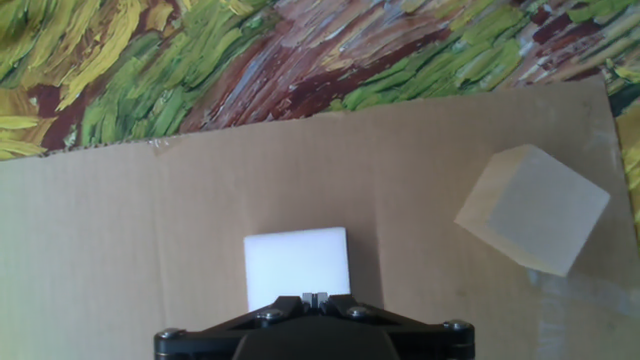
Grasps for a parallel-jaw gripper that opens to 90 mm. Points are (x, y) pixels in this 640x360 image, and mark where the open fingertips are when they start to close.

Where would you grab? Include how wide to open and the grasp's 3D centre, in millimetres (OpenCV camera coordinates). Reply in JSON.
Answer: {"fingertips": [[493, 266], [563, 159]], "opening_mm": 87, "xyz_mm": [138, 25, 304]}

